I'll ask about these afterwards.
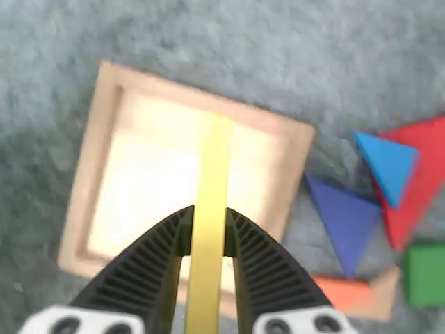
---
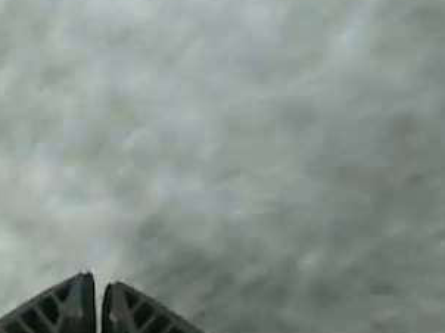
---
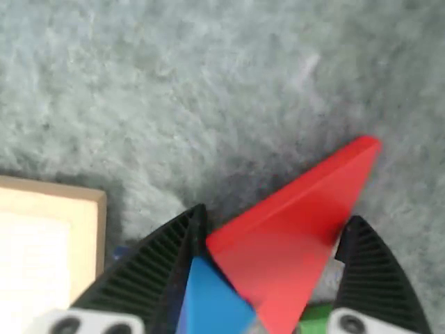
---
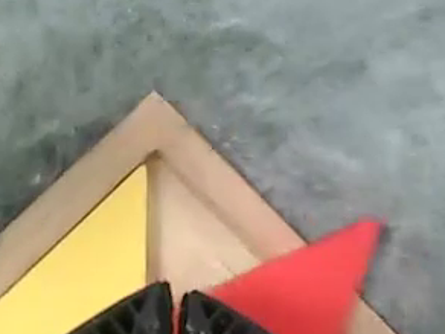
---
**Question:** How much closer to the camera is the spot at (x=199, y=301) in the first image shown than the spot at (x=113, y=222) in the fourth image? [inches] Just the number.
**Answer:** 2.1

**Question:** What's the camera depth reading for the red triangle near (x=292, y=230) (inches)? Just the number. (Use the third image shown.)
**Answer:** 4.2

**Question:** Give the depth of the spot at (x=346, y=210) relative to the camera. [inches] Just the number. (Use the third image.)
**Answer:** 4.3

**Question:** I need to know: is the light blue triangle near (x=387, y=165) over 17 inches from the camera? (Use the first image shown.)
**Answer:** No.

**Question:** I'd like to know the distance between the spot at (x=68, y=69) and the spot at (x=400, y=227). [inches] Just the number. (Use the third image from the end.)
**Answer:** 3.3

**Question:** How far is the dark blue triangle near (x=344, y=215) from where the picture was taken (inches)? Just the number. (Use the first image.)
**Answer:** 7.2

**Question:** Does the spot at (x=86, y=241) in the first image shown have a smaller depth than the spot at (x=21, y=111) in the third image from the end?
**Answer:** No.

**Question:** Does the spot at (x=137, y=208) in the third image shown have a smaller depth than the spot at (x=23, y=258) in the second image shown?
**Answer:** Yes.

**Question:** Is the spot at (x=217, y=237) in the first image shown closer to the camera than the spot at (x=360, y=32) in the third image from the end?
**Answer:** Yes.

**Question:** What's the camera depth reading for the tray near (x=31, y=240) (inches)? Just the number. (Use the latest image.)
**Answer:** 6.1

